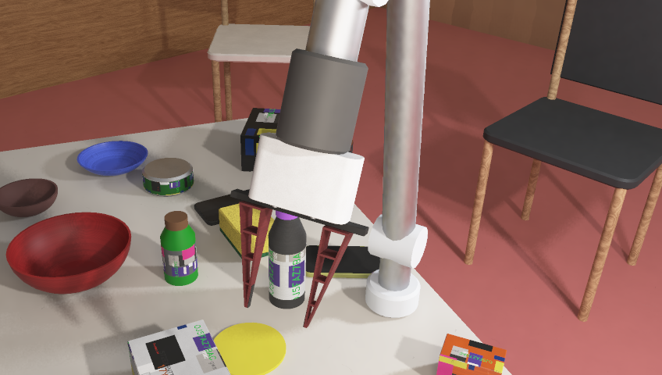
Camera-wise, the bowl @ 27,196 or the bottle @ 286,262, which is closer? Tell me briefly. The bottle is closest.
How far is the coaster @ 250,348 from where the picture was taken? Tell me briefly. Approximately 76.6 centimetres.
Depth reading at the spot at 285,287? Tell me briefly. 82.0 centimetres from the camera.
Is the distance from the camera to the spot at 389,263 smaller than the distance from the camera to the spot at 421,212? yep
Tell me how far into the scene the spot at 80,136 sits, measured from the camera. Tell me briefly. I'd say 274.8 centimetres.
